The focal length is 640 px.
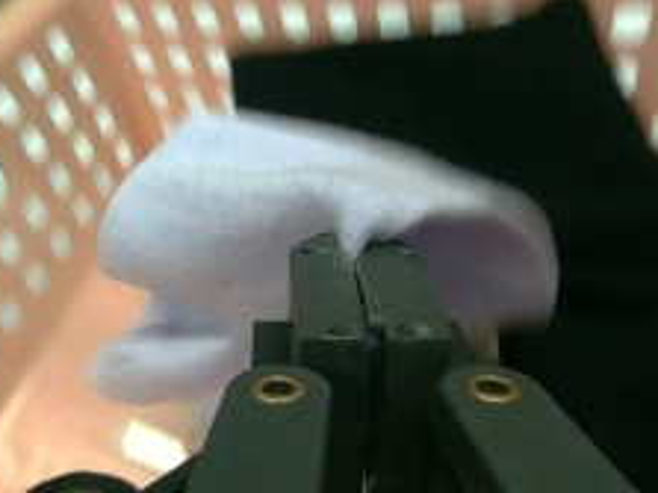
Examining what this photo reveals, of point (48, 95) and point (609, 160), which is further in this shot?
point (48, 95)

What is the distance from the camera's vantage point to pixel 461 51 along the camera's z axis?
166mm

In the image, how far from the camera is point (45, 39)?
0.196 meters

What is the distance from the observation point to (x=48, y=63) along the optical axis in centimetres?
19.8

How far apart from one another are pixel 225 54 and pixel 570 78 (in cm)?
10.3

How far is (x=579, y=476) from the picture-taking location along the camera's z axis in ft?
0.192

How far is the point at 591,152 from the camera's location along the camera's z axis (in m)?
0.162

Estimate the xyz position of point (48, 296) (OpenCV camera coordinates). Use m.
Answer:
(-0.092, 0.017, 0.206)

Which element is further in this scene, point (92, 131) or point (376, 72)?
point (92, 131)

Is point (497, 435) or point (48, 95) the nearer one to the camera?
point (497, 435)

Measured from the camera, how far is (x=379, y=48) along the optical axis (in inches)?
6.92

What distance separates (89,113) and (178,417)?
10.7 centimetres

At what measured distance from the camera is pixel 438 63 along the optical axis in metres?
0.170

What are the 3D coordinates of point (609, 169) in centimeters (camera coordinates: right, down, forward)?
(6.9, -1.9, 16.2)

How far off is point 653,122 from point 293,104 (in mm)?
98

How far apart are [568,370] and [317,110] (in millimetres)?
96

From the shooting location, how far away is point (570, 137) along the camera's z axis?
0.163 metres

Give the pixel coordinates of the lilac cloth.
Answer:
(264, 219)
